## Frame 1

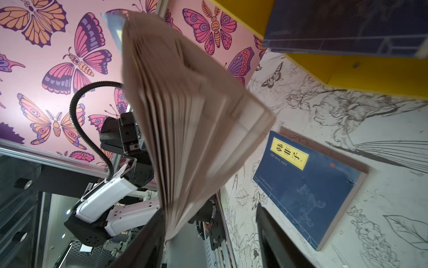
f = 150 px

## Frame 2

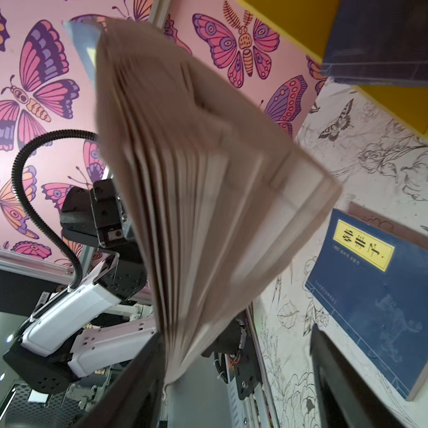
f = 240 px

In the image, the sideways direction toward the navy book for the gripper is right.
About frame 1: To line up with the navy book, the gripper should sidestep right.
